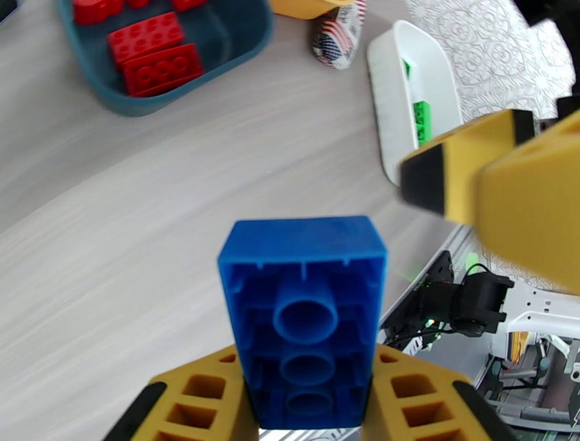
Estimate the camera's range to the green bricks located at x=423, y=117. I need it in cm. The green bricks located at x=423, y=117 sits about 40.6 centimetres away.
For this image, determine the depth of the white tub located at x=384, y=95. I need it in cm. It's about 35.3 centimetres away.
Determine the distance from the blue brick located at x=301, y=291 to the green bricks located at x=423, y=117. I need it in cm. About 42.6 centimetres apart.
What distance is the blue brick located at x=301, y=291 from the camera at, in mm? Roughly 54 millimetres from the viewpoint.
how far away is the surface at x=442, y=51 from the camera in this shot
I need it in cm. It's about 39.1 centimetres away.
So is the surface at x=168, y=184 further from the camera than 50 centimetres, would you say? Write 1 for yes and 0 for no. 0
